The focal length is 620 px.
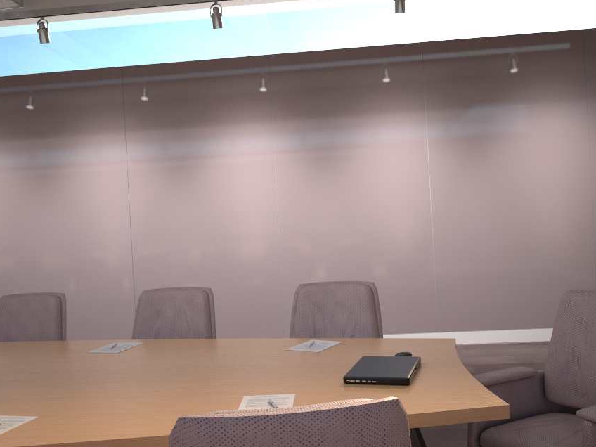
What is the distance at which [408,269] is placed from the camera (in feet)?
20.6

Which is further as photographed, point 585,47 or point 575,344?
point 585,47

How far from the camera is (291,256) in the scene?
6385mm

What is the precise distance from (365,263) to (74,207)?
3.11 meters

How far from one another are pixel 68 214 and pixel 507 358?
4.61 m

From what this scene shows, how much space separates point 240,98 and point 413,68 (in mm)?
1778

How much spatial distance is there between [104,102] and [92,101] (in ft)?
0.43

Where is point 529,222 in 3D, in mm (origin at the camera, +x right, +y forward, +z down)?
(2290, 6154, -10)

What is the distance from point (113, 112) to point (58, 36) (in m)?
1.24

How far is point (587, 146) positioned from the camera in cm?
609

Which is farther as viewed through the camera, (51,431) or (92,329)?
(92,329)

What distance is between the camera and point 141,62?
6.86 metres

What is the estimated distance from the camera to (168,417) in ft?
6.15

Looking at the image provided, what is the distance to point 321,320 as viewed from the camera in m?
3.53

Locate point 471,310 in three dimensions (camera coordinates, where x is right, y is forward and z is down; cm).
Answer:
(174, 622, 87)

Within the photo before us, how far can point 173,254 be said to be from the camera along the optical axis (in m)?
6.50

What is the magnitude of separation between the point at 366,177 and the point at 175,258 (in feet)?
7.06

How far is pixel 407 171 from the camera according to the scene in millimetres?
6265

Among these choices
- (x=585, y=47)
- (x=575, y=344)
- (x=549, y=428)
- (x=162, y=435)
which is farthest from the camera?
(x=585, y=47)

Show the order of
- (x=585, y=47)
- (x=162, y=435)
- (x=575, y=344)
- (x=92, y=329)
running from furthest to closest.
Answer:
(x=92, y=329) > (x=585, y=47) > (x=575, y=344) > (x=162, y=435)

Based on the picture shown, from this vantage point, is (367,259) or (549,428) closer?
(549,428)

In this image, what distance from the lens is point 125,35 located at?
687cm

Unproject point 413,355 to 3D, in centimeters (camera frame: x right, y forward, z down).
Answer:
(46, 250, 53)
